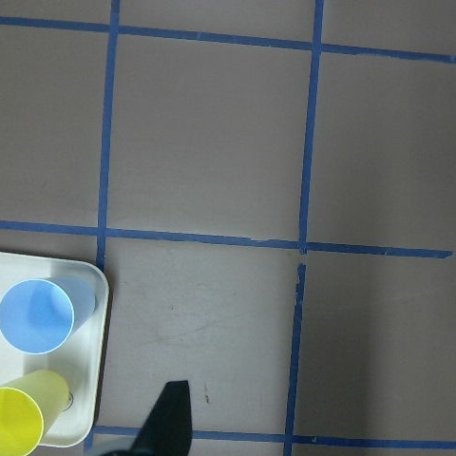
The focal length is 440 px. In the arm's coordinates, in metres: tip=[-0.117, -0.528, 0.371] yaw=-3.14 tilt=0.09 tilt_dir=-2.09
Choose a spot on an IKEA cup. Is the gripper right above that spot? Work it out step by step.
IKEA cup: at (42, 311)
Where the gripper would land: (285, 268)
Gap right in the picture ≈ -0.262 m
Gap up in the picture ≈ -0.036 m
Picture right, in the arm's axes = (cos(yaw), sin(yaw)) = (cos(-3.14), sin(-3.14)) = (-1.000, -0.002)
Picture up, in the arm's axes = (-sin(yaw), cos(yaw)) = (0.002, -1.000)
Move = gap right × picture right + gap up × picture up = -0.262 × (-1.000, -0.002) + (-0.036) × (0.002, -1.000) = (0.262, 0.037) m
New position = tip + move = (-0.117, -0.528) + (0.262, 0.037) = (0.145, -0.491) m
Length of the move = √(0.262² + 0.037²) = 0.265 m
Lined up (within 0.02 m)? 0.265 ≥ 0.02, so no
